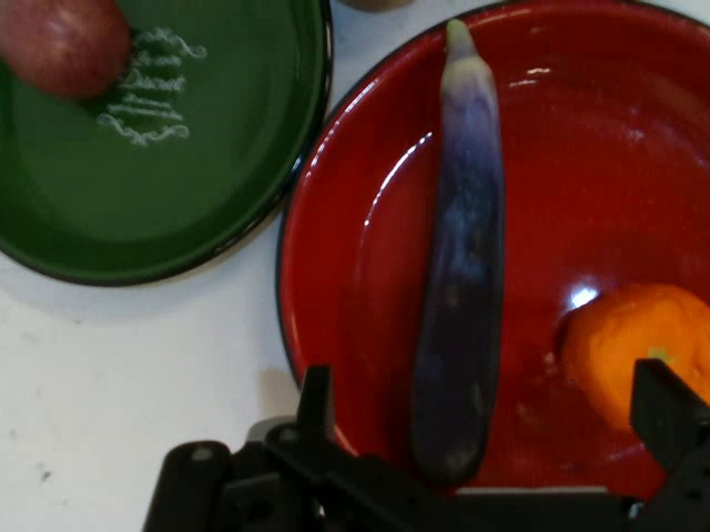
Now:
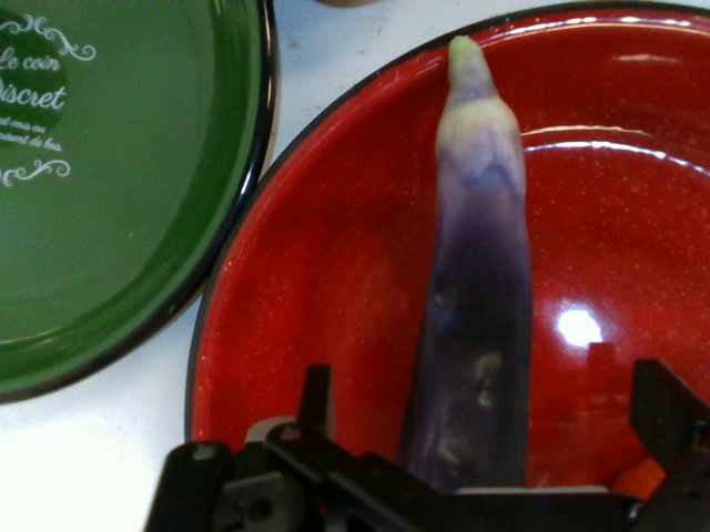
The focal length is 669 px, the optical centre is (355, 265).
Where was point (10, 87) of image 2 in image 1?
[147, 78]
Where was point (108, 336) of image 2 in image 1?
[223, 231]
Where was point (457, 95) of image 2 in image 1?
[453, 56]
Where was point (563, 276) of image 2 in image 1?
[534, 187]
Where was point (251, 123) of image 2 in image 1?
[317, 84]
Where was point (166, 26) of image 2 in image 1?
[254, 30]
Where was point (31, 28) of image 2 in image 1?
[160, 36]
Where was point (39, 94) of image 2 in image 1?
[166, 81]
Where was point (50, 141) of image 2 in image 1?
[173, 112]
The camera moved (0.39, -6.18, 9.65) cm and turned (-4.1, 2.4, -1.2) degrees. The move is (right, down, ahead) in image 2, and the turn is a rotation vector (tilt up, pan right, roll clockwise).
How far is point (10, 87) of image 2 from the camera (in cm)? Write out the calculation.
Match in image 1: (147, 78)
Lens distortion: small
With the camera's turn undone = (147, 78) rotated by (4.1, -2.4, 1.2) degrees = (115, 17)
Shift in x = 115 - 10 = 105 px
Pixels from centre = 115 - 355 = -240 px
Depth = (focal length * move right - pixels from centre * move ahead) / shift = (669 * 0.39 - (-240) * 9.65) / 105 = (260.91 - (-2316)) / 105 = 2576.91 / 105 = 24.5 cm
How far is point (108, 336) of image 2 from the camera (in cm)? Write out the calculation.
Match in image 1: (223, 231)
Lens distortion: small
With the camera's turn undone = (223, 231) rotated by (4.1, -2.4, 1.2) degrees = (194, 179)
Shift in y = 179 - 336 = -157 px
Pixels from centre = 179 - 265 = -86 px
Depth = (focal length * move down - pixels from centre * move ahead) / shift = (669 * (-6.18) - (-86) * 9.65) / (-157) = (-4134.42 - (-829.9)) / (-157) = -3304.52 / (-157) = 21.0 cm
